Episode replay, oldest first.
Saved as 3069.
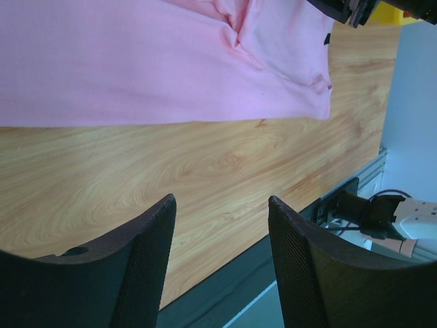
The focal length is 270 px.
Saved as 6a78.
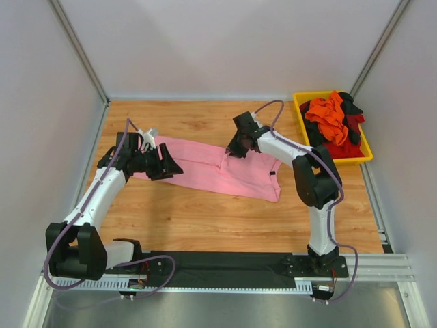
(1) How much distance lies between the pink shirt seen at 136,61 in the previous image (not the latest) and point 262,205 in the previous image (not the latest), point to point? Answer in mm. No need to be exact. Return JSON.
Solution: {"answer_mm": 287}
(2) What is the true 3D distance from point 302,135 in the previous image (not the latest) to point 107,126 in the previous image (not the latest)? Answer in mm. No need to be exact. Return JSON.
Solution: {"answer_mm": 327}
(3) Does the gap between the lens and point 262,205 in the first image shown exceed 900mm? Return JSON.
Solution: {"answer": false}
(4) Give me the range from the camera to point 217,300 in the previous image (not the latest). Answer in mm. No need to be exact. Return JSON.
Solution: {"answer_mm": 411}
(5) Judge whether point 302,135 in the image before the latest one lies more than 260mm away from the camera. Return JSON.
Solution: {"answer": true}
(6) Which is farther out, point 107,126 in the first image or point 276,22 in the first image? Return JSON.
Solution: {"answer": "point 276,22 in the first image"}
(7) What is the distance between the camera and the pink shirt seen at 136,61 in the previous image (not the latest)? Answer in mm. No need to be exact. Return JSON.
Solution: {"answer_mm": 239}
